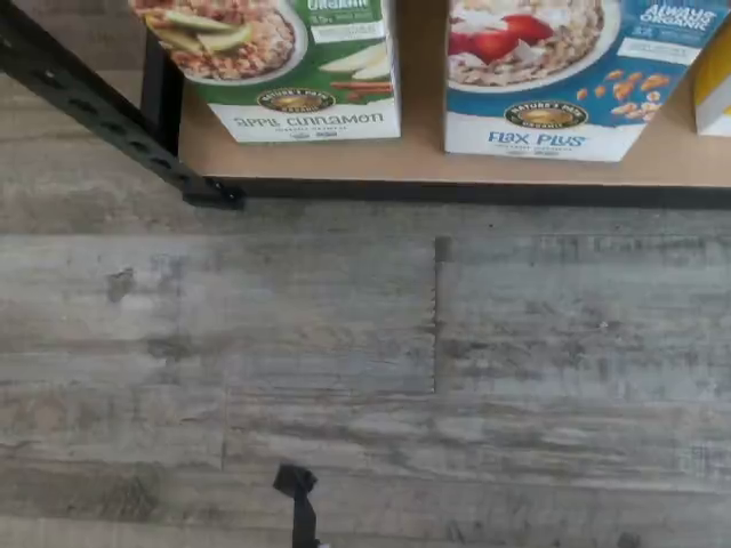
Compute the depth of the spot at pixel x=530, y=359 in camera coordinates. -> 56.7 cm
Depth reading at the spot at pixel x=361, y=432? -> 57.6 cm
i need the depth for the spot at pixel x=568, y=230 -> 57.6 cm
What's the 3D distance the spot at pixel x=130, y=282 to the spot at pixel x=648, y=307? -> 44.1 cm
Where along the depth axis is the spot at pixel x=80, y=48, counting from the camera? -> 64.1 cm
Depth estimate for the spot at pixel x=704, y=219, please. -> 56.6 cm
